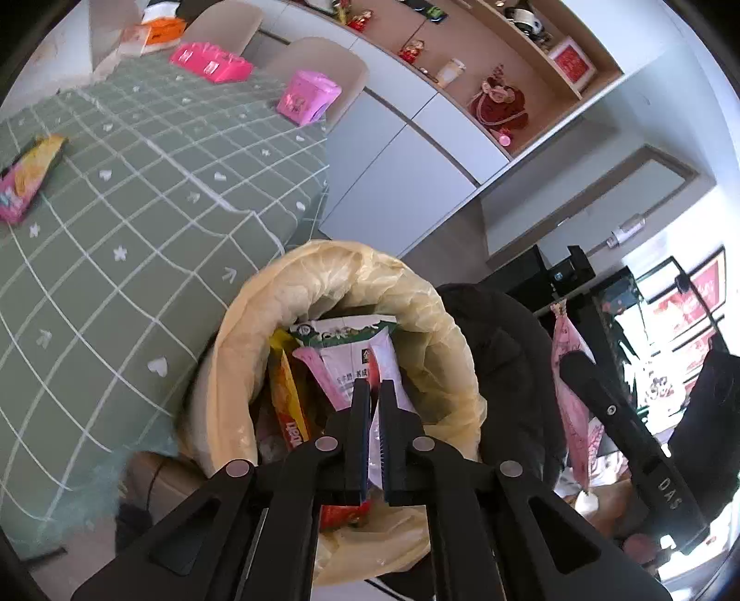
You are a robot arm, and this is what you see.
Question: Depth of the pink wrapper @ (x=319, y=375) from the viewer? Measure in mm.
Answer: 187 millimeters

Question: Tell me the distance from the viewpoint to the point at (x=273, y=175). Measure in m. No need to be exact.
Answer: 0.31 meters

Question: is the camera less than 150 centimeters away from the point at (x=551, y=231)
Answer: no

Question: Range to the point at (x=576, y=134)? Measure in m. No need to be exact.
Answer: 2.46 meters

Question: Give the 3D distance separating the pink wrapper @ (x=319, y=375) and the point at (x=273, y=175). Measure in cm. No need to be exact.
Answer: 26 centimeters

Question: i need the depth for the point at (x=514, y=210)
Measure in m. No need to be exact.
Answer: 2.92 meters

